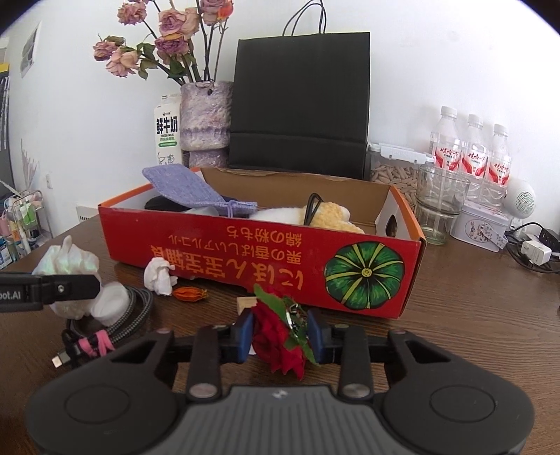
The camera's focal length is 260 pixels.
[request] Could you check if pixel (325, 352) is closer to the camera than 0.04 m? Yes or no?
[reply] no
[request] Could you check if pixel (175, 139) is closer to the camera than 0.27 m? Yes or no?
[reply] no
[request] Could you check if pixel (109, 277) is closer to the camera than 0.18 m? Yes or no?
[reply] no
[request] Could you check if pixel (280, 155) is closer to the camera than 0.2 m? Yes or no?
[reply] no
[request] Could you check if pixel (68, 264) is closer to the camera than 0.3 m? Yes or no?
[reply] yes
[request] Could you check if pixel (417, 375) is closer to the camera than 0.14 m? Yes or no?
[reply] yes
